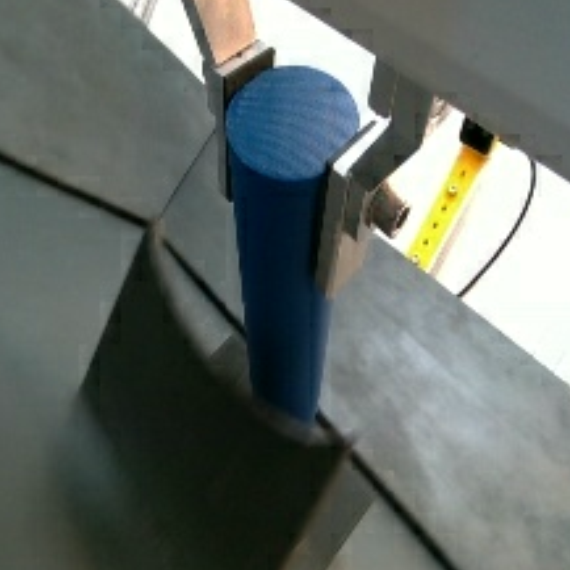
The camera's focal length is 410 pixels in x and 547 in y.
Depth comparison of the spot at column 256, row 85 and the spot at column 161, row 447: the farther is the spot at column 161, row 447.
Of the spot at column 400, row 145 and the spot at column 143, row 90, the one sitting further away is the spot at column 143, row 90.
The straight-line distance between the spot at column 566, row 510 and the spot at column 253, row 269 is 34 cm.
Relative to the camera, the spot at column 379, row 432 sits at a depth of 37 cm.
